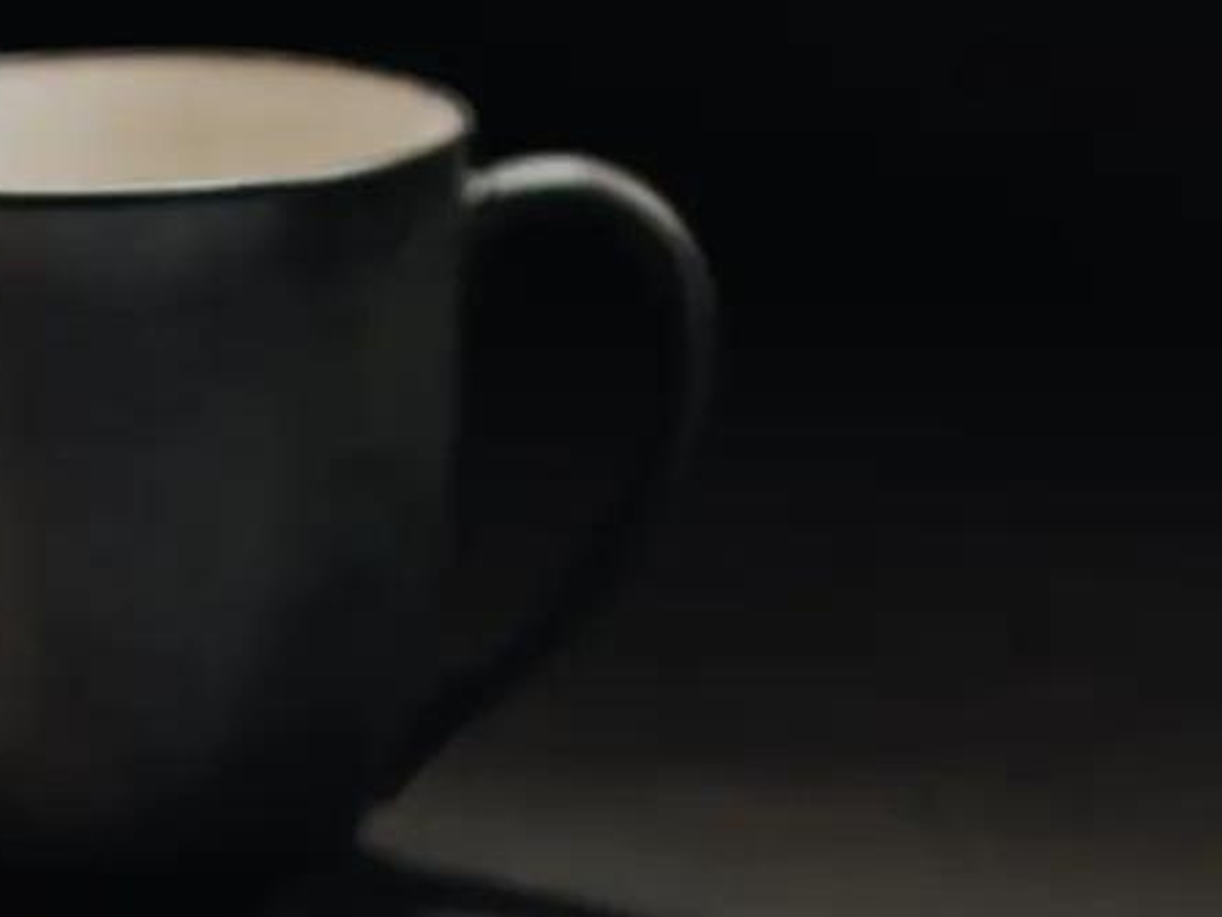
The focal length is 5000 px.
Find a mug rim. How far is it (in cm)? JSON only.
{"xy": [126, 192], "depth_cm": 59.4}
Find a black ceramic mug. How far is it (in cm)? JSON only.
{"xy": [156, 443], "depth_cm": 60.6}
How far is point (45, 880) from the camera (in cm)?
64.4
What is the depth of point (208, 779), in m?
0.63
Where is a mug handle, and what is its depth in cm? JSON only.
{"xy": [653, 457], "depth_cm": 64.7}
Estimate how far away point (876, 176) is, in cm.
87.9
